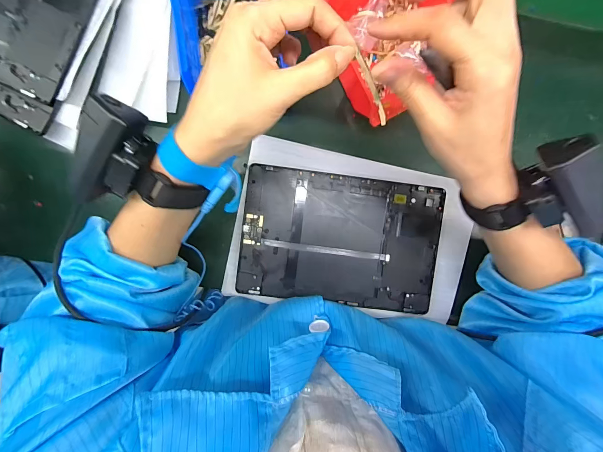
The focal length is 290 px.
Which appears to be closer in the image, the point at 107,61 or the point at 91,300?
the point at 91,300

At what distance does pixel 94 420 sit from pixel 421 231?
13.62 inches

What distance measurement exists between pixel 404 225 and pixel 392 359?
162 mm

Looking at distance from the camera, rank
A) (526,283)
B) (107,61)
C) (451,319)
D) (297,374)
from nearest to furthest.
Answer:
(297,374) < (526,283) < (107,61) < (451,319)

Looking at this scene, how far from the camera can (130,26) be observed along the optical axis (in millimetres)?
315

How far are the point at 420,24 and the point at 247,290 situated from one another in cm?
29.8

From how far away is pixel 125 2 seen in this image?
0.304 meters

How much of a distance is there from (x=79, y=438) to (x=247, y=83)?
8.98 inches

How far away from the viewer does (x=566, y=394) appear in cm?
20.3

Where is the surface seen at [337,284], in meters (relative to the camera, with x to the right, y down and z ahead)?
(0.045, 0.072, 0.358)

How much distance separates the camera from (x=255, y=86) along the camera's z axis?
0.571 ft

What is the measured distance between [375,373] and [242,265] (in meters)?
0.193

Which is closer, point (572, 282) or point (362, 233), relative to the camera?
point (572, 282)

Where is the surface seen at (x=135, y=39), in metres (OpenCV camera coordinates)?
(-0.184, -0.208, 0.323)

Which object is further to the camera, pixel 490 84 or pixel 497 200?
pixel 497 200

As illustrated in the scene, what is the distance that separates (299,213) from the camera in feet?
1.153

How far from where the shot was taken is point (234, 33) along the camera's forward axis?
0.164 m

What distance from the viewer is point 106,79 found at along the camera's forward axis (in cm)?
31.4

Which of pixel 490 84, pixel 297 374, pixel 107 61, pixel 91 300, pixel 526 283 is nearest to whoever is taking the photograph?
pixel 490 84

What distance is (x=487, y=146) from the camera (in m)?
0.187

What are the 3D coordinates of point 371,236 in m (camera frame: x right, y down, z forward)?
(0.085, 0.013, 0.353)

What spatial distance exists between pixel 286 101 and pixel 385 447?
21.9cm

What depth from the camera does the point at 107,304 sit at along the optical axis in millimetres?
244
